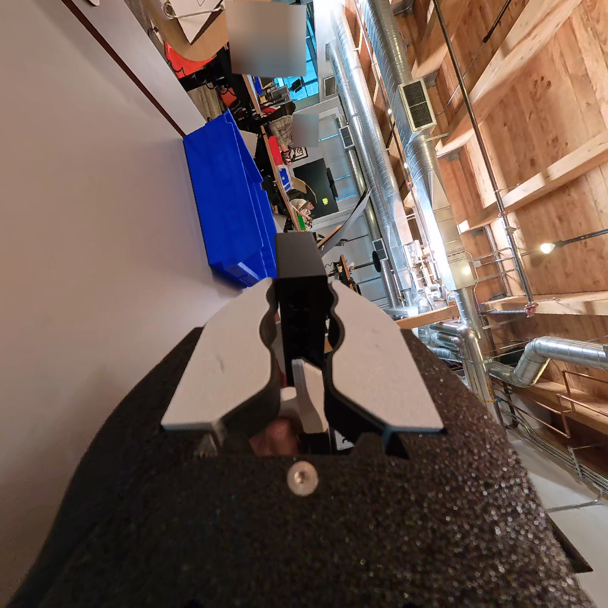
3D dist the blue bin at <230, 204> to the box at <297, 260>: 36.3 centimeters.
the blue bin at <230, 204> depth from viewpoint: 43.9 centimeters.
camera-nearest of pixel <602, 319> and the box at <297, 260>: The box at <297, 260>.
pixel <434, 57> distance from lens: 364.2 centimeters.
